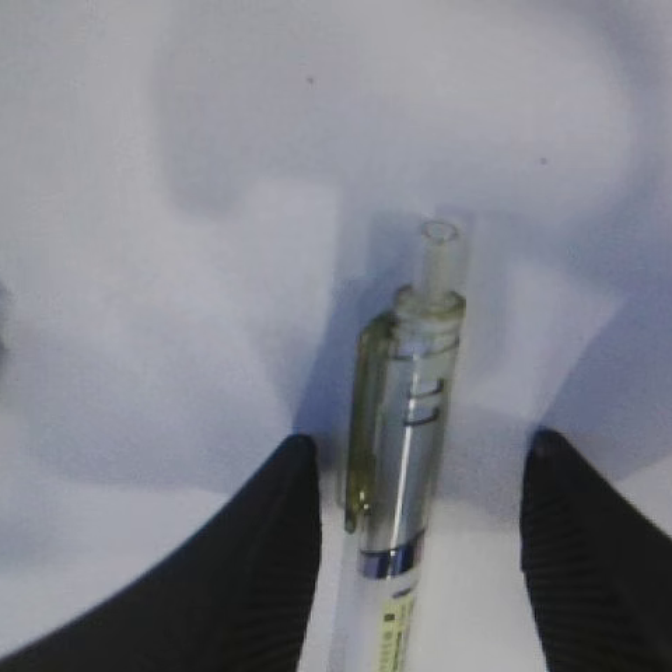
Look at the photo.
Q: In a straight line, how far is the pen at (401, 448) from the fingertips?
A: 1.2 cm
